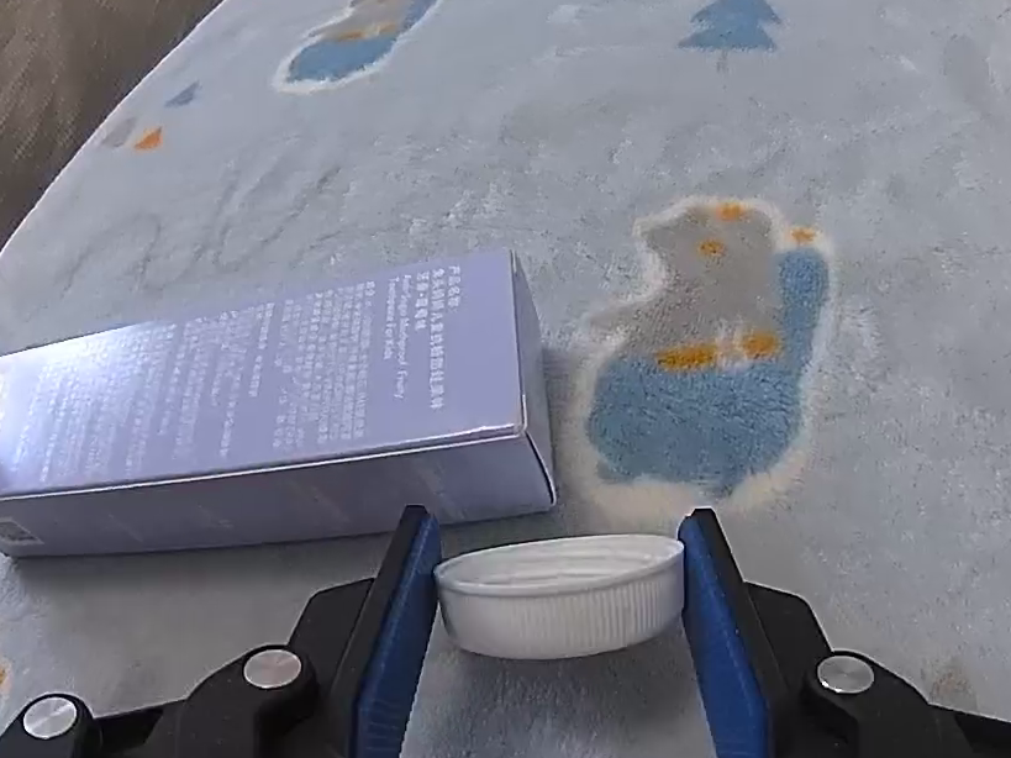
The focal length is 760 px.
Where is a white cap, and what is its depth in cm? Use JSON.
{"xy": [559, 595], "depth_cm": 9.8}
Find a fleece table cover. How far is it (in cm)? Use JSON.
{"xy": [990, 203], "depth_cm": 17.9}
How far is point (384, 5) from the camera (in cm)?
29.7
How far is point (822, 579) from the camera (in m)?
0.13
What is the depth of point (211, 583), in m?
0.15
